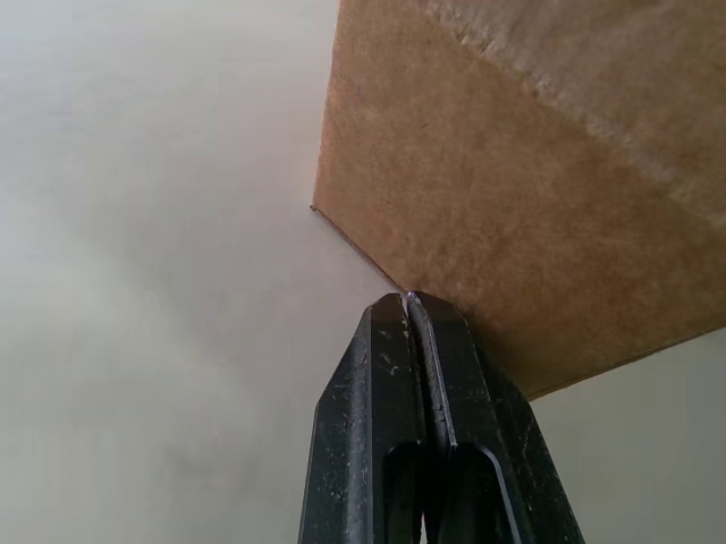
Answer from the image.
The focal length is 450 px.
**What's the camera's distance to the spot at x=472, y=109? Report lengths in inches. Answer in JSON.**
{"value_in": 2.4}

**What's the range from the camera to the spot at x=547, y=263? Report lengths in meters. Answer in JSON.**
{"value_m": 0.067}

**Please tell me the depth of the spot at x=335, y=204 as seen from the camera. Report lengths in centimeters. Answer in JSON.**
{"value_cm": 10.5}

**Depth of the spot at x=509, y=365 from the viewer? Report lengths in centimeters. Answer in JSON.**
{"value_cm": 8.8}

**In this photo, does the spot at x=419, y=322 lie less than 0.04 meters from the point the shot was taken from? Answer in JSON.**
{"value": false}

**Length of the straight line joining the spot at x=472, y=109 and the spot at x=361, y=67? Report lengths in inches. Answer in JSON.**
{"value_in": 0.9}

